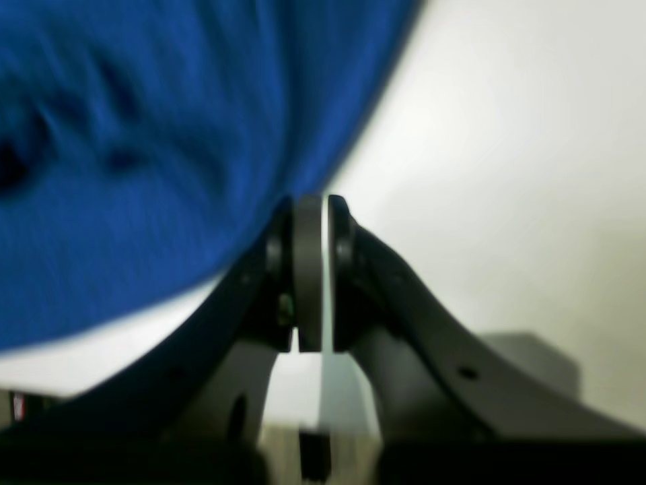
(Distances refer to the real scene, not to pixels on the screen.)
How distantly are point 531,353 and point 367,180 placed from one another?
103 mm

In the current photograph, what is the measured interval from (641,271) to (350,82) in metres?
0.142

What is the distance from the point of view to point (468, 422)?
49 millimetres

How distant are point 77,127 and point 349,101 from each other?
0.141 meters

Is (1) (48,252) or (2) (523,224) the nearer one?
(2) (523,224)

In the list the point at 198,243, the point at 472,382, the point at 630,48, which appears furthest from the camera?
the point at 198,243

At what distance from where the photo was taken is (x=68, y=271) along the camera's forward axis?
0.668 ft

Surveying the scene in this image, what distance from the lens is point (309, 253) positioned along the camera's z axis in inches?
3.62

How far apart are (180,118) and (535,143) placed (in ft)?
0.519

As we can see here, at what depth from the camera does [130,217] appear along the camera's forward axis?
0.191m

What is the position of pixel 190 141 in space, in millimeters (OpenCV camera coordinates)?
(-62, -48, 179)

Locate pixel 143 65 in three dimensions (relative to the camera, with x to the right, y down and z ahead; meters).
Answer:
(-0.086, -0.085, 0.181)

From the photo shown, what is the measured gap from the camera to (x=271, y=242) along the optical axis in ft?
0.306

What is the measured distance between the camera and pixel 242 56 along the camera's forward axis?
168mm

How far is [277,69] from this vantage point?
16.5cm

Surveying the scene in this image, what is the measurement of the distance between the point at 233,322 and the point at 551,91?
14.9 centimetres

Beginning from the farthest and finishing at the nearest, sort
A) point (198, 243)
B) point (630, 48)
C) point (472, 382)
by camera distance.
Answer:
1. point (198, 243)
2. point (630, 48)
3. point (472, 382)

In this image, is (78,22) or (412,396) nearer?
(412,396)

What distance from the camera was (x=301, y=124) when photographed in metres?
0.168

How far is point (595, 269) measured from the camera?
0.142 meters

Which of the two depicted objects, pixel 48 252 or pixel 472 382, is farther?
pixel 48 252

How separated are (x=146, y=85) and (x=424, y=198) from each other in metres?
0.143

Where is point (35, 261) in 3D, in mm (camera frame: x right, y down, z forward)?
(-157, 11, 209)
